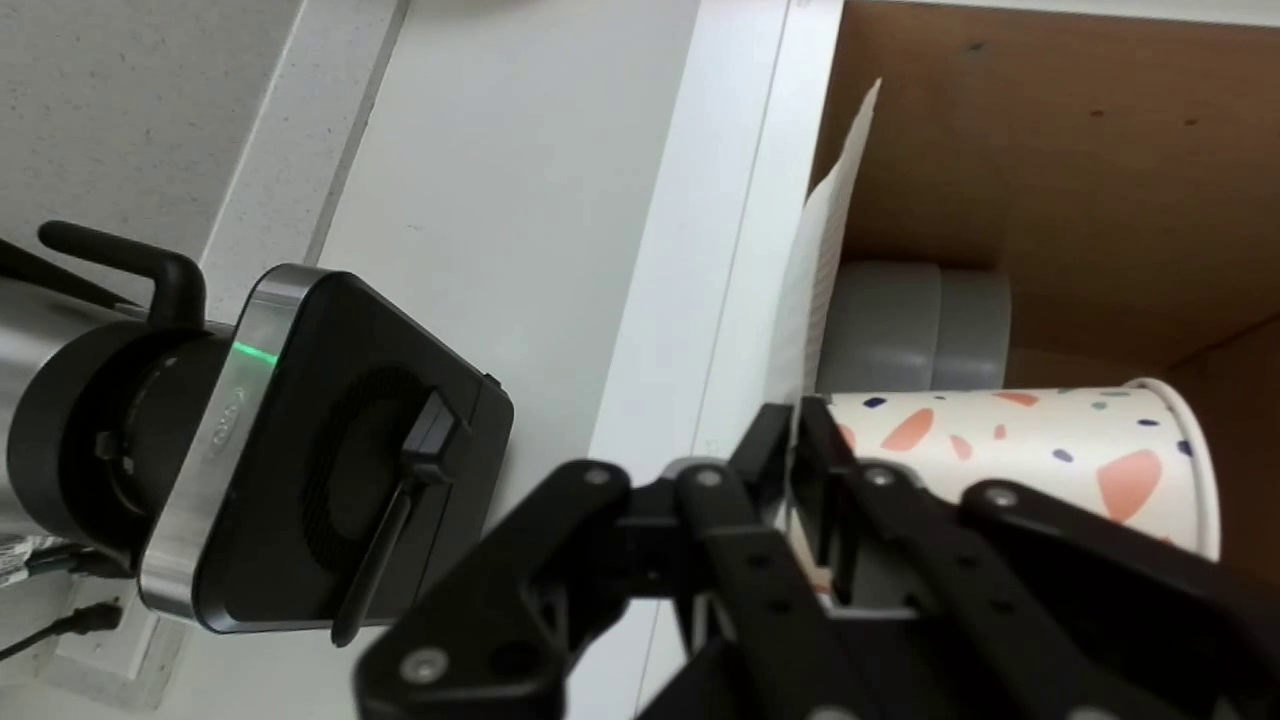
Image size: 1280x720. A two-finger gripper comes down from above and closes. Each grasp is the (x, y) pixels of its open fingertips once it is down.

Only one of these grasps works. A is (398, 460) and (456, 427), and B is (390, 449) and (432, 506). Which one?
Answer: A

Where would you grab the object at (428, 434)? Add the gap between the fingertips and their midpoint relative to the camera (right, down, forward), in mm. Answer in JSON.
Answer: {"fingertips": [[409, 395], [444, 494]], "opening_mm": 86, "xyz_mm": [-129, 51, 435]}

